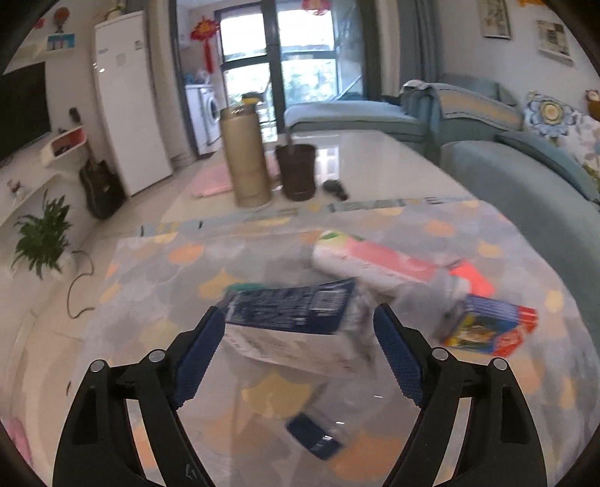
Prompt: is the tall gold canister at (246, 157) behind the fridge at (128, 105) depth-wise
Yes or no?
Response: No

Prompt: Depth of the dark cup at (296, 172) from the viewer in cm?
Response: 38.6

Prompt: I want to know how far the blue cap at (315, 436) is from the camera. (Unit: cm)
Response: 10.6

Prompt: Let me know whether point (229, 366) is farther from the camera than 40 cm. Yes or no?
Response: No

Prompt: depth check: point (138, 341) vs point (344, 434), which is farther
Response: point (138, 341)

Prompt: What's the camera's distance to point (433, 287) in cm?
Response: 19.0

